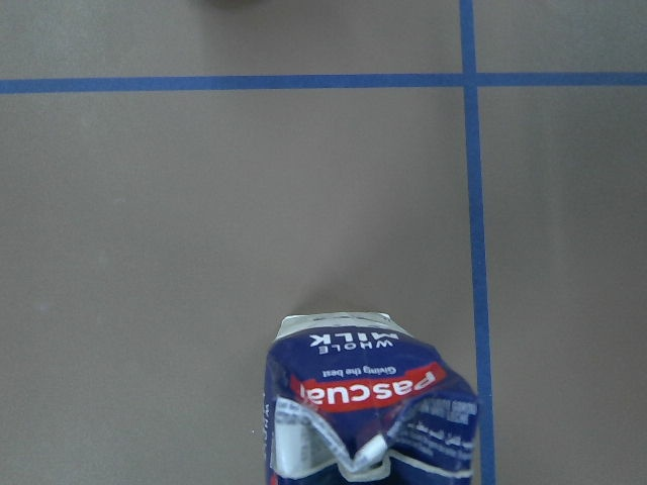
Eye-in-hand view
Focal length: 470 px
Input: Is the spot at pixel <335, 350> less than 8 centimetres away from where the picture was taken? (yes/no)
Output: No
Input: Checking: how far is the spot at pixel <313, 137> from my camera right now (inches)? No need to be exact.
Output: 13
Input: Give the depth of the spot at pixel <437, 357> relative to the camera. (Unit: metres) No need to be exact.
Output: 0.18
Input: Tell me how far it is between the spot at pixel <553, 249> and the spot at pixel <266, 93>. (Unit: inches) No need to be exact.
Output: 9
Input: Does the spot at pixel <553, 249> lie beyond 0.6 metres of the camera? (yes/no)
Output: No
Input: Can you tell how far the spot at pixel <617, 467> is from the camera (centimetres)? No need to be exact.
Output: 33
